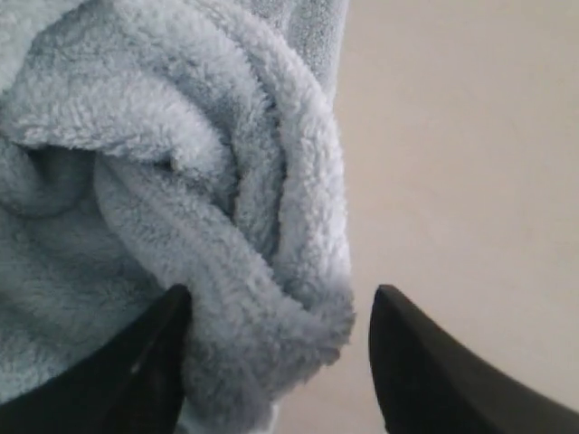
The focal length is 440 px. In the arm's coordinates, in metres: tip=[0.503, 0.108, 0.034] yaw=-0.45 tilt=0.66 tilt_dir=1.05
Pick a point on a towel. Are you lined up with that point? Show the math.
Towel: at (172, 151)
Going straight down, the gripper lands at: (286, 316)
Offset right in the picture ≈ -0.031 m
Offset up in the picture ≈ 0.041 m
Picture right, in the arm's axes = (cos(yaw), sin(yaw)) = (cos(-0.45), sin(-0.45)) = (0.900, -0.435)
Picture up, in the arm's axes = (-sin(yaw), cos(yaw)) = (0.435, 0.900)
Move = offset right × picture right + offset up × picture up = -0.031 × (0.900, -0.435) + 0.041 × (0.435, 0.900) = (-0.010, 0.050) m
Target = tip + move = (0.503, 0.108) + (-0.010, 0.050) = (0.493, 0.158) m
Length of the move = √((-0.010)² + 0.050²) = 0.051 m
Lined up (within 0.02 m)? 0.051 ≥ 0.02, so no
